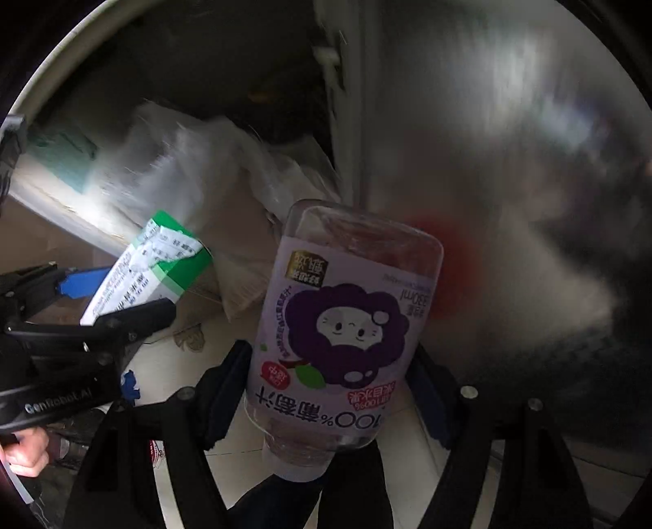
Question: Report the depth value at the spot at pixel <207, 197>.
Answer: ~29.6 cm.

Question: Depth-wise, which is further back, the spot at pixel <375, 399> or the spot at pixel <135, 211>?
Answer: The spot at pixel <135, 211>.

Question: Camera distance of the spot at pixel <328, 174>?
Answer: ~39.3 cm.

Question: When you look at this picture and think about how far things are from the camera, which would you say is nearer, the spot at pixel <190, 139> or the spot at pixel <308, 375>?
Answer: The spot at pixel <308, 375>.

Question: What is the distance between the camera and the spot at pixel <261, 239>?
Answer: ~51.8 cm.

Question: how far is it the spot at pixel <328, 174> to the spot at pixel <207, 197>
Answer: ~20.1 cm.

